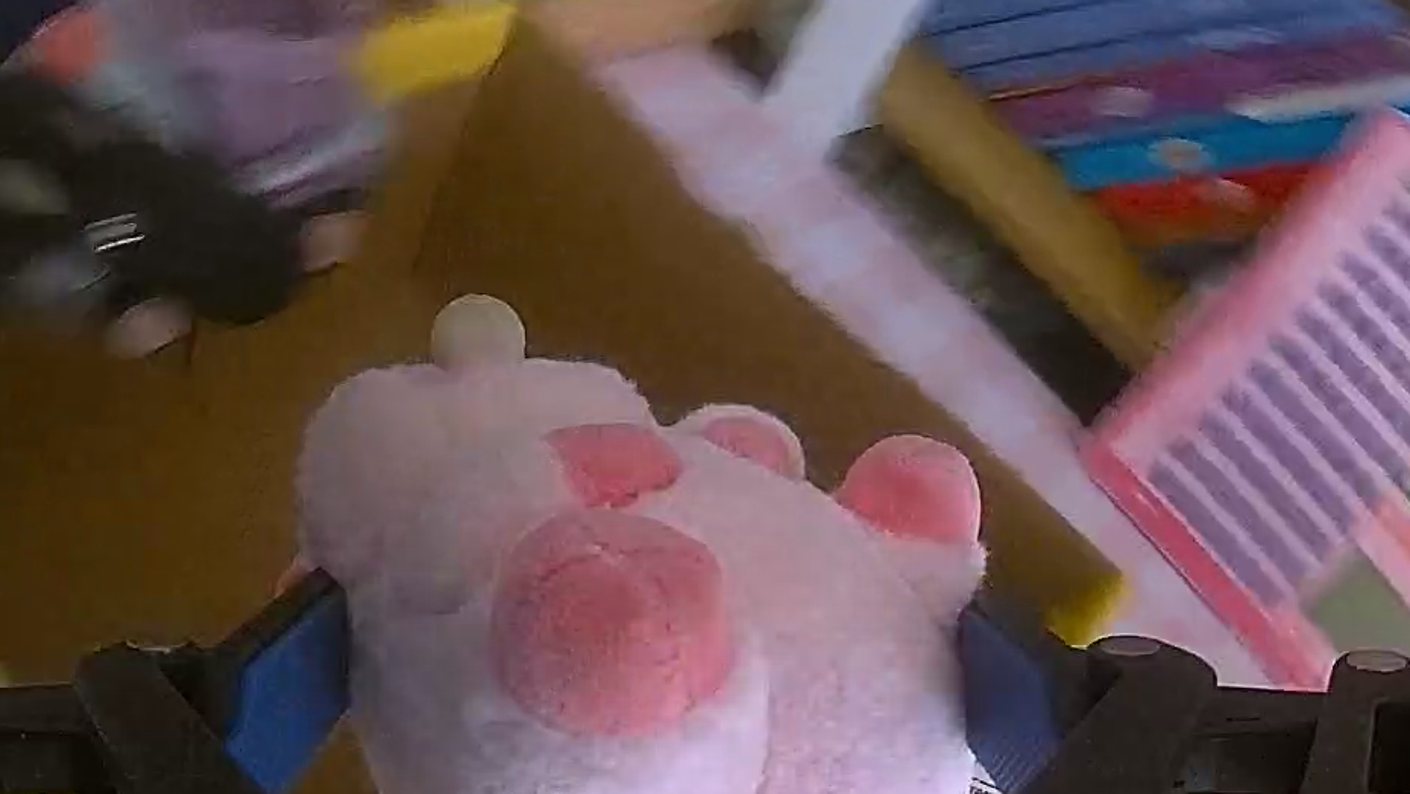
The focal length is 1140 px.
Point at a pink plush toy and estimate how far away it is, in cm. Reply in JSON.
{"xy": [639, 662], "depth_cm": 9.1}
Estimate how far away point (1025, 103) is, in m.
0.570
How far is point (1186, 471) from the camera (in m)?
0.455
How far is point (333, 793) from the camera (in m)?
0.268
